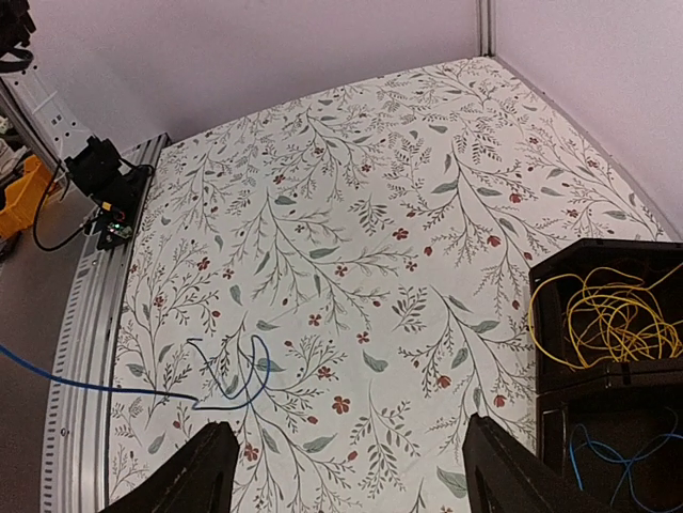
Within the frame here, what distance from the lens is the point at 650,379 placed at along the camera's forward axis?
18.3cm

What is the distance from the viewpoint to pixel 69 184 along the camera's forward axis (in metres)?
0.703

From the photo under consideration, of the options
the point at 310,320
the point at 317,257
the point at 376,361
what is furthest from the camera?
the point at 317,257

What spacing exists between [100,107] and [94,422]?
63.8 cm

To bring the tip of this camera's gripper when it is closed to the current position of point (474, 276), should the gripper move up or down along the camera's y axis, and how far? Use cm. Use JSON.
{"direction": "up", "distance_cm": 3.0}

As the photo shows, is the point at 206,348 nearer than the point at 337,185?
Yes

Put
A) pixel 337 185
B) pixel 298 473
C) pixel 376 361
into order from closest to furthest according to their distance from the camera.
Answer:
pixel 298 473 < pixel 376 361 < pixel 337 185

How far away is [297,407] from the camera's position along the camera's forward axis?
0.313 m

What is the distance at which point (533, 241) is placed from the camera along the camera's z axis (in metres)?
0.363

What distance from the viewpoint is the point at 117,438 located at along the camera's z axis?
0.318 m

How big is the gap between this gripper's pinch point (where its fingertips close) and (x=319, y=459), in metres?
0.225

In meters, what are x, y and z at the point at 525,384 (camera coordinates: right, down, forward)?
(0.160, 0.114, 0.279)

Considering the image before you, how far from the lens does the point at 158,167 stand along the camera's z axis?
0.626 m

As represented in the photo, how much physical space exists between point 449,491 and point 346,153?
44.1 centimetres

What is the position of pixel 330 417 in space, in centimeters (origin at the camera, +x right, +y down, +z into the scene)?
(-1.1, 14.4, 30.2)

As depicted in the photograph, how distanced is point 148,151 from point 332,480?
709 millimetres

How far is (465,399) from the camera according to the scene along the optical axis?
28.6 centimetres

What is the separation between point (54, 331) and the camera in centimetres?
43.1

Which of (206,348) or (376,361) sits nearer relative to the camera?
(376,361)

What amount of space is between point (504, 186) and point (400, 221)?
0.142 metres

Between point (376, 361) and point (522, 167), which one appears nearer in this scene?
point (376, 361)

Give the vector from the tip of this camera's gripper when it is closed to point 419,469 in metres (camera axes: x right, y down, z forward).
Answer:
(0.062, 0.124, 0.165)

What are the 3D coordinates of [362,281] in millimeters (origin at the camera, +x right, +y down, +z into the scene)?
(20, 29, 381)

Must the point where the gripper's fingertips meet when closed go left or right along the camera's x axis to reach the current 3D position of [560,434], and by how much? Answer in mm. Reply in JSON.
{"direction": "right", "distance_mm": 158}

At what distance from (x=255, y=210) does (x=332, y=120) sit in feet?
0.705

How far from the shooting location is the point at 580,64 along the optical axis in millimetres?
428

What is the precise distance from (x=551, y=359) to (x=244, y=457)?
10.98 inches
